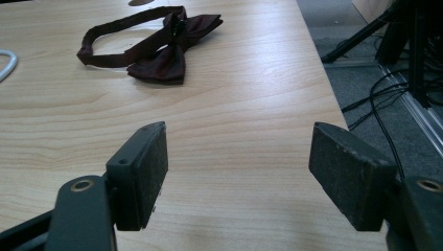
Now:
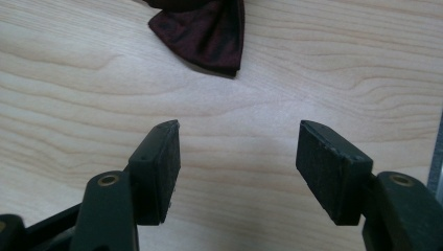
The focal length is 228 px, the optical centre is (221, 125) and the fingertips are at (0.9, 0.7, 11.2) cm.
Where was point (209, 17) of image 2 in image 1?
[163, 58]
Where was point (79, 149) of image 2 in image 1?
[68, 145]
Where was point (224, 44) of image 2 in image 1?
[172, 66]
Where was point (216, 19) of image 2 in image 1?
[168, 59]
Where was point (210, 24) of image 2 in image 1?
[164, 61]
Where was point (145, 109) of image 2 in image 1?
[123, 112]
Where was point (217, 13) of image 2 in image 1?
[168, 56]
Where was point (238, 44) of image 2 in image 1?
[181, 64]
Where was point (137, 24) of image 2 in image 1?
[122, 78]
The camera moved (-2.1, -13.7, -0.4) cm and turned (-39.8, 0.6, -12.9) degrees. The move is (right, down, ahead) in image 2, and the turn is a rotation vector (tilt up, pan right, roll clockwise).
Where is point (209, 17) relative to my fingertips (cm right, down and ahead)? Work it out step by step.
Same point in image 1: (163, 58)
Lens distortion: small
Corrected for the turn = (163, 58) rotated by (39.8, -0.6, 12.9) degrees = (172, -243)
Disparity in y = -243 - 17 = -260 px
Pixels from centre = -243 - 125 = -368 px
Depth = (focal length · move down - pixels from centre · move ahead) / disparity = (228 · (-13.7) - (-368) · (-0.4)) / (-260) = (-3123.6 - 147.2) / (-260) = -3270.8 / (-260) = 12.6 cm
Right of the camera = (x - centre x) · depth / focal length = (209 - 221) · 12.6 / 228 = -0.7 cm
Down from the camera = (y - centre y) · depth / focal length = (17 - 125) · 12.6 / 228 = -6.0 cm
From the fingertips = (right, down, depth) - fingertips = (-0.7, -6.0, 12.6) - (0.9, 0.7, 11.2) = (-1.6, -6.7, 1.4) cm
Between the fingers? no
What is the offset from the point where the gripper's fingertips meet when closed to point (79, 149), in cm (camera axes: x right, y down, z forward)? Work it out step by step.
Same point in image 1: (68, 145)
Lens distortion: small
Corrected for the turn = (68, 145) rotated by (39.8, -0.6, 12.9) degrees = (41, -85)
Disparity in y = -85 - 149 = -234 px
Pixels from centre = -85 - 125 = -210 px
Depth = (focal length · move down - pixels from centre · move ahead) / disparity = (228 · (-13.7) - (-210) · (-0.4)) / (-234) = (-3123.6 - 84) / (-234) = -3207.6 / (-234) = 13.7 cm
Right of the camera = (x - centre x) · depth / focal length = (79 - 221) · 13.7 / 228 = -8.5 cm
Down from the camera = (y - centre y) · depth / focal length = (149 - 125) · 13.7 / 228 = 1.4 cm
From the fingertips = (right, down, depth) - fingertips = (-8.5, 1.4, 13.7) - (0.9, 0.7, 11.2) = (-9.4, 0.7, 2.5) cm
Between the fingers? no
